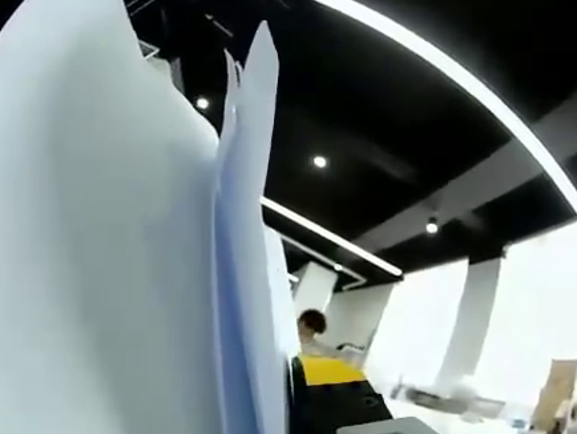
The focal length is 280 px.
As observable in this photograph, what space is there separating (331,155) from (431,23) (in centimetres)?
195.6

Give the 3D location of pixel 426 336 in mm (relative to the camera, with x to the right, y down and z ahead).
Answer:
(1901, 1620, 3286)

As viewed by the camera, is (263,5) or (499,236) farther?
(499,236)

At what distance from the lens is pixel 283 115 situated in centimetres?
298.4

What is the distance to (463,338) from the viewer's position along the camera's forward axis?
2.652 m

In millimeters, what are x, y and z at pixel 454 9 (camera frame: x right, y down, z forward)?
(1088, -1359, 1220)

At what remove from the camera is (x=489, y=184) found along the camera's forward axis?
89.88 inches

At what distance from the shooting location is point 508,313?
7.307 ft

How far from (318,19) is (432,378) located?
3.920 meters

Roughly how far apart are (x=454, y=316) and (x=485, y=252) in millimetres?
963

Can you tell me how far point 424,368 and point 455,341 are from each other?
0.533 m

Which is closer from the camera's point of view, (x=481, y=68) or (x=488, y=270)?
(x=481, y=68)

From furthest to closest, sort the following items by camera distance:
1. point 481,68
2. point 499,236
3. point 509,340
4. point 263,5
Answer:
point 499,236, point 509,340, point 481,68, point 263,5

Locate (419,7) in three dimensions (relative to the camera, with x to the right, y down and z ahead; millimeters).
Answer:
(884, -1409, 1343)

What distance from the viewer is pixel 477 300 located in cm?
279.4

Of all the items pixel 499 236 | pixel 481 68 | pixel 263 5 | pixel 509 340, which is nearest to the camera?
pixel 263 5

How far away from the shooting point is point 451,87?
1.792 metres

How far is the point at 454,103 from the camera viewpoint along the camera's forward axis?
1891mm

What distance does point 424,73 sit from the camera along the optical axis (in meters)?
1.828

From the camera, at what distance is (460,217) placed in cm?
291.6

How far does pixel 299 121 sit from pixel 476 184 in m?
2.006

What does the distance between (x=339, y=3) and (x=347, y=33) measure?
0.603 meters

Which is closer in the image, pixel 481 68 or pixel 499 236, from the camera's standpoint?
pixel 481 68
